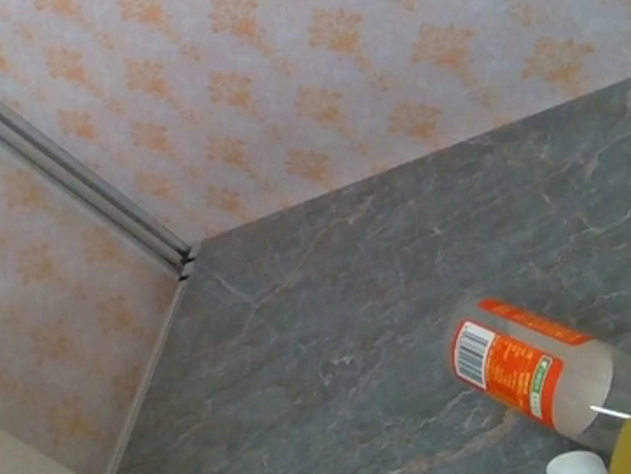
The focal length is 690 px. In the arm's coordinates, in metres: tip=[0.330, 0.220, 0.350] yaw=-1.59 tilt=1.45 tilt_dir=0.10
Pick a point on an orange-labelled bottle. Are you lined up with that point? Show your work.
Orange-labelled bottle: at (526, 368)
Where the gripper would land if lowered straight down: below the image
Gap right in the image ≈ -0.046 m
Gap up in the image ≈ 0.202 m
Image right, in the arm's axes = (cos(yaw), sin(yaw)) = (cos(-1.59), sin(-1.59)) = (-0.019, -1.000)
Image up, in the arm's axes = (-sin(yaw), cos(yaw)) = (1.000, -0.019)
Move = gap right · image right + gap up · image up = -0.046 · (-0.019, -1.000) + 0.202 · (1.000, -0.019) = (0.203, 0.042) m
Target = tip + move = (0.330, 0.220) + (0.203, 0.042) = (0.533, 0.262) m
Length of the move = √(0.203² + 0.042²) = 0.207 m
Lined up (within 0.02 m)? 0.207 ≥ 0.02, so no
